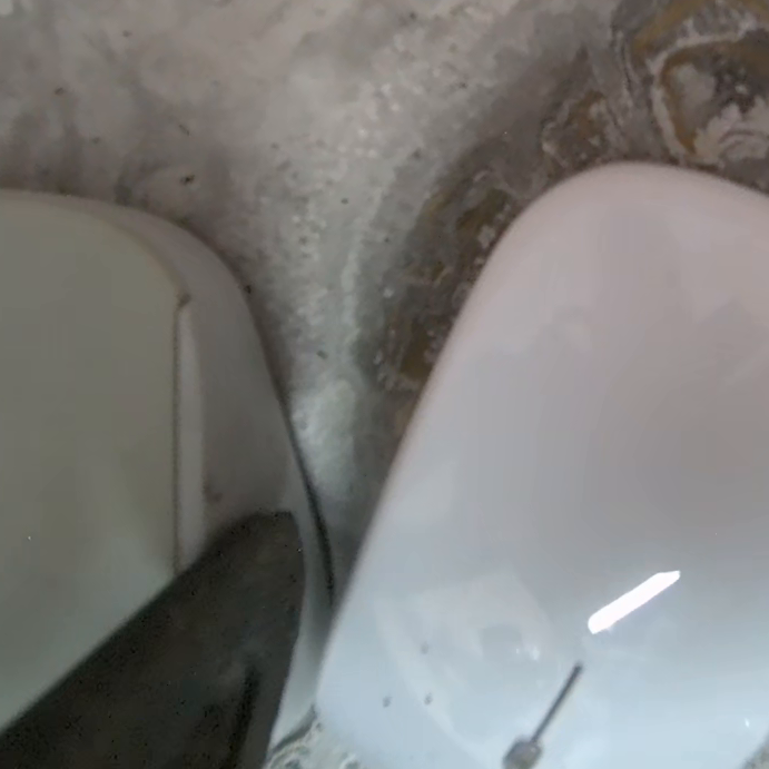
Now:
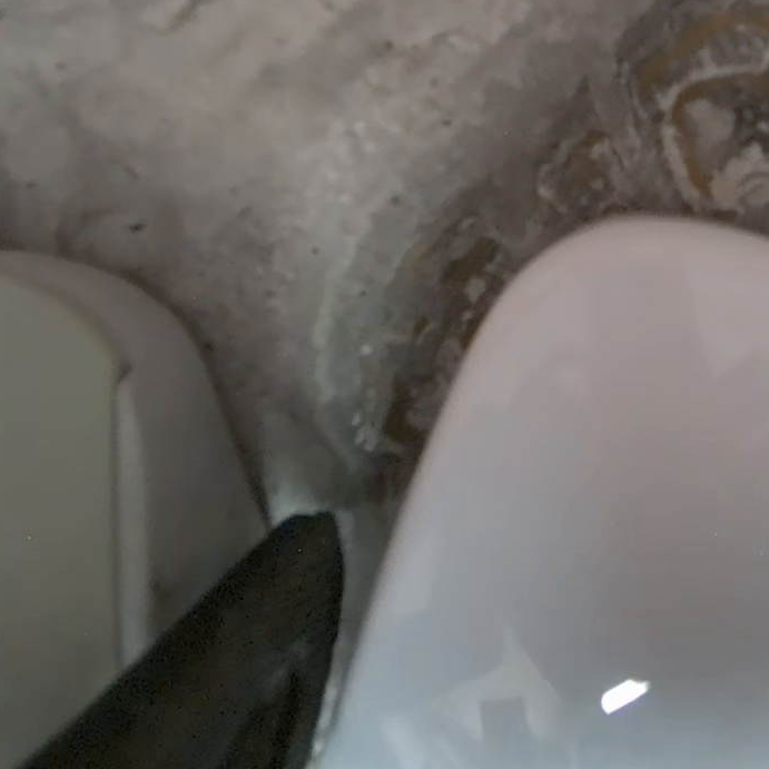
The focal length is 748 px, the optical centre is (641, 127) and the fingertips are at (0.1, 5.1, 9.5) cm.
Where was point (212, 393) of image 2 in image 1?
[253, 330]
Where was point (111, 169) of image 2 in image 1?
[167, 126]
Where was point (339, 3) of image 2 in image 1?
out of view
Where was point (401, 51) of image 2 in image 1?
[424, 21]
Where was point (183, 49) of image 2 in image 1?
[233, 19]
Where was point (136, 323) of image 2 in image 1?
[192, 261]
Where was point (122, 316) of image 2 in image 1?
[181, 254]
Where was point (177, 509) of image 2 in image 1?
[226, 428]
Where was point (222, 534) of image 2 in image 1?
[261, 456]
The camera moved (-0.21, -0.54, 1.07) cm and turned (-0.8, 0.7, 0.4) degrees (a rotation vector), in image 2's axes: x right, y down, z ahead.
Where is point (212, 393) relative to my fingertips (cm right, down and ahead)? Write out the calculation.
Match in image 1: (253, 330)
Lens distortion: small
Corrected for the turn = (253, 330) rotated by (0.8, -0.7, -0.4) degrees = (244, 323)
Shift in y = 323 - 393 = -70 px
Pixels from centre = 323 - 127 = 196 px
Depth = (focal length * move down - pixels from centre * move ahead) / shift = (748 * (-0.54) - 196 * 1.07) / (-70) = (-403.92 - 209.72) / (-70) = -613.64 / (-70) = 8.8 cm
Right of the camera: about -5.0 cm
Down from the camera: about 2.9 cm
Offset = (right, down, depth) - fingertips = (-5.0, 2.9, 8.8) - (0.1, 5.1, 9.5) = (-5.1, -2.2, -0.7) cm
Would the fingertips close on that exact spot? no
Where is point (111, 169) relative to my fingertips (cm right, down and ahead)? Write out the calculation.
Match in image 1: (167, 126)
Lens distortion: small
Corrected for the turn = (167, 126) rotated by (0.8, -0.7, -0.4) degrees = (154, 119)
Shift in y = 119 - 169 = -50 px
Pixels from centre = 119 - 127 = -8 px
Depth = (focal length * move down - pixels from centre * move ahead) / shift = (748 * (-0.54) - (-8) * 1.07) / (-50) = (-403.92 - (-8.56)) / (-50) = -395.36 / (-50) = 7.9 cm
Right of the camera = (x - centre x) * depth / focal length = (111 - 641) * 7.9 / 748 = -5.6 cm
Down from the camera = (y - centre y) * depth / focal length = (169 - 127) * 7.9 / 748 = 0.4 cm
Offset = (right, down, depth) - fingertips = (-5.6, 0.4, 7.9) - (0.1, 5.1, 9.5) = (-5.7, -4.7, -1.6) cm
Would the fingertips close on that exact spot? no
